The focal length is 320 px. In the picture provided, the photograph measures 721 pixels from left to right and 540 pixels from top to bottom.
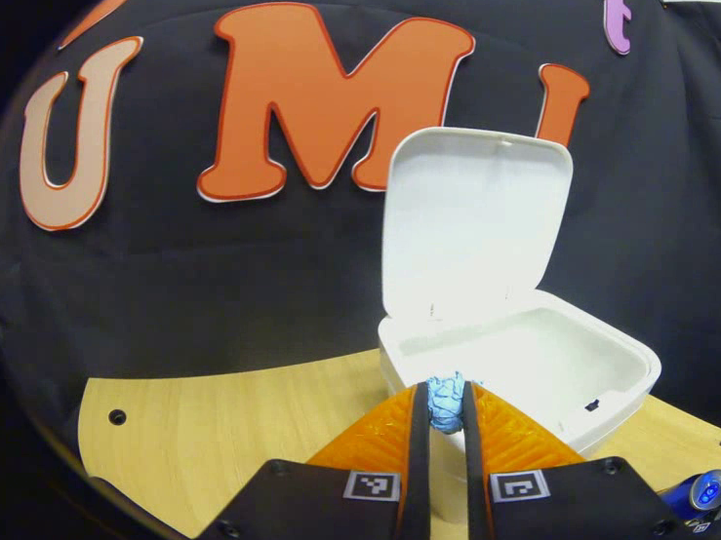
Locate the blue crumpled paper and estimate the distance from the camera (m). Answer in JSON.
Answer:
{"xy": [445, 401], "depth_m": 0.126}

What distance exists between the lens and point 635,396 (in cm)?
15.0

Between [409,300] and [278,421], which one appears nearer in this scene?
[409,300]

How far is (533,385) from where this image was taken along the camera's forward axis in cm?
32.8

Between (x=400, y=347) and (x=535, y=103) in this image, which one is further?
(x=535, y=103)

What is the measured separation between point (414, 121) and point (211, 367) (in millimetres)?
574

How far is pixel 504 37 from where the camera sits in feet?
1.044

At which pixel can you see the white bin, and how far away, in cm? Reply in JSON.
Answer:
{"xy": [599, 403], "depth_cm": 16.0}

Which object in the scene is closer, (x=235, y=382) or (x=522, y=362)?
(x=522, y=362)

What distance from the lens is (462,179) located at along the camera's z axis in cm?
23.1

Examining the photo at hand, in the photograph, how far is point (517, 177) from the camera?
0.779 feet

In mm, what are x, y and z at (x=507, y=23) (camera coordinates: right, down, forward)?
(195, -443, 302)

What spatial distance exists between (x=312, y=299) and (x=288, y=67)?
0.384 metres

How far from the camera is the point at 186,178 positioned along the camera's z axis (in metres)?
0.351

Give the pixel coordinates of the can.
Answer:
[708, 488]

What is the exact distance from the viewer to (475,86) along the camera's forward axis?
365 mm

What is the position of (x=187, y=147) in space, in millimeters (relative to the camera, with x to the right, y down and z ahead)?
(-234, -165, 330)

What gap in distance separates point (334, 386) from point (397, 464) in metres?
0.486

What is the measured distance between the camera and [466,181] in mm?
232

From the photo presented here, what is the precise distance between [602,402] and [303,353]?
49.0cm
